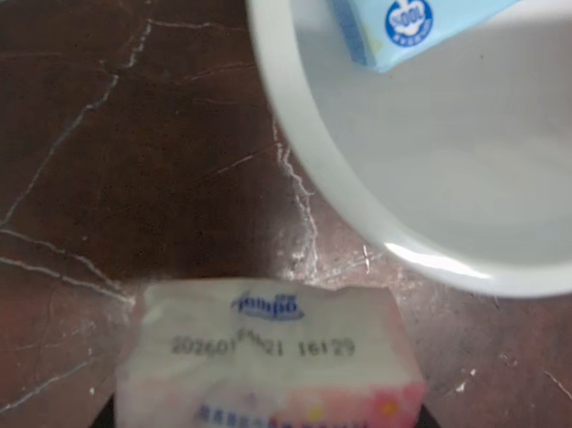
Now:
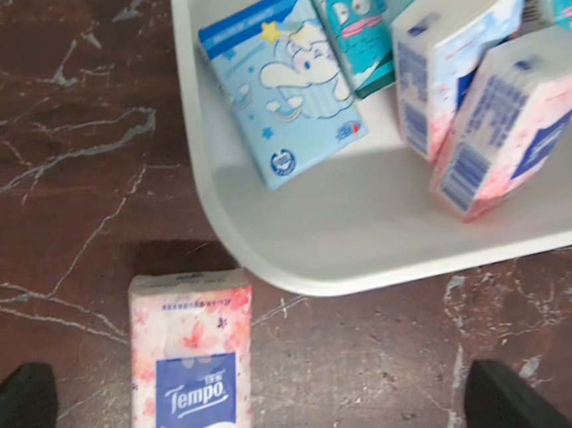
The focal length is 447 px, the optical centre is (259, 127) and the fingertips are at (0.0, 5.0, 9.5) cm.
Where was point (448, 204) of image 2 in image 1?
out of view
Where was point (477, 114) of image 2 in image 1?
out of view
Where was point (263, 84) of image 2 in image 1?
out of view
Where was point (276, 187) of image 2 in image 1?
[390, 67]
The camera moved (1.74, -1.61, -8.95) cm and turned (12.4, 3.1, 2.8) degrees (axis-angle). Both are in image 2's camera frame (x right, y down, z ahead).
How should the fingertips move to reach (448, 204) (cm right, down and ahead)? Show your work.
Match in image 1: out of view, so can't triangulate
Depth by eye ≈ 21.2 cm
Right of the camera ≈ 8.9 cm
Down from the camera ≈ 3.4 cm
Offset = (right, down, depth) - fingertips = (8.9, 3.4, 21.2) - (0.0, 5.0, 9.5) = (8.9, -1.6, 11.7) cm
Between the fingers? no
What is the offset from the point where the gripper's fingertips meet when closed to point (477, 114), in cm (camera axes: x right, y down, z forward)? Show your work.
Match in image 1: out of view, so can't triangulate
Depth by eye ≈ 18.8 cm
Right of the camera = (x - centre x) · depth / focal length = (477 - 259) · 18.8 / 447 = 9.2 cm
Down from the camera = (y - centre y) · depth / focal length = (114 - 127) · 18.8 / 447 = -0.5 cm
Offset = (right, down, depth) - fingertips = (9.2, -0.5, 18.8) - (0.0, 5.0, 9.5) = (9.2, -5.5, 9.3) cm
Between the fingers? no
